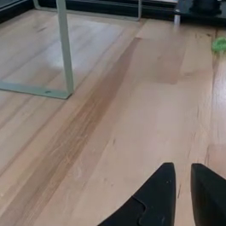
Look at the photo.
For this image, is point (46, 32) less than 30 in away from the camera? Yes
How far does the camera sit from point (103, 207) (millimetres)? Roughly 200 mm
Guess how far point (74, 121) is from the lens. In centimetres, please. Roughly 29.1 cm
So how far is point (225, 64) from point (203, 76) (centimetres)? Roughly 5.8 cm
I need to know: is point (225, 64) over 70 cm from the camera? No
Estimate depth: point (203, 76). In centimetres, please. Roughly 36.6 cm
